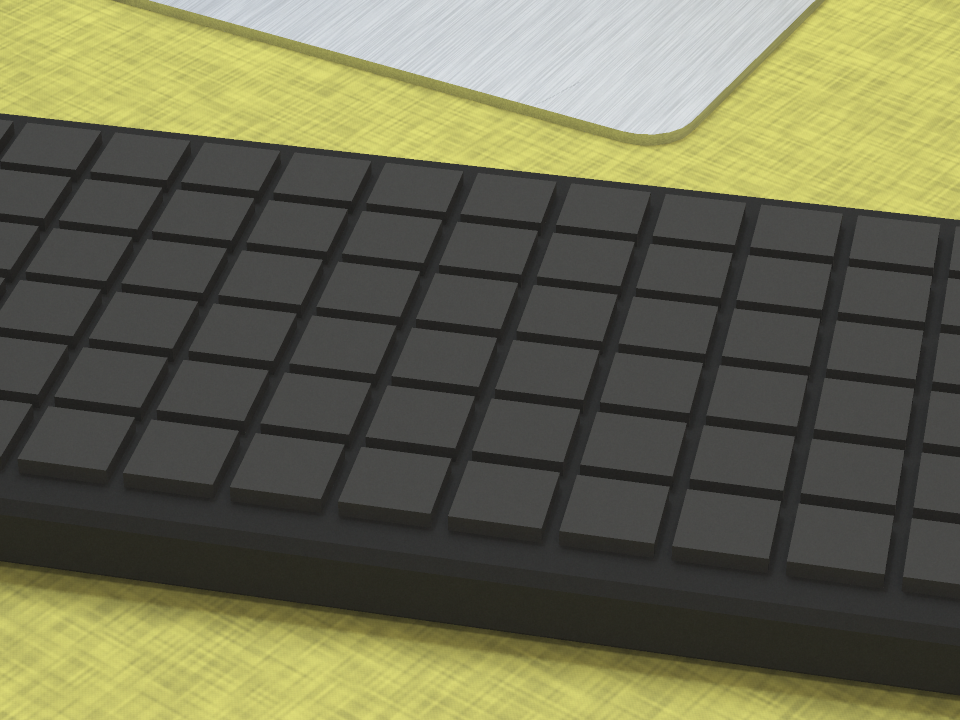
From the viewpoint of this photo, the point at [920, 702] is 18.3 inches away.
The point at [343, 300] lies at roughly 20.9 inches from the camera.
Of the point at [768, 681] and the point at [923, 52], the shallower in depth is the point at [768, 681].
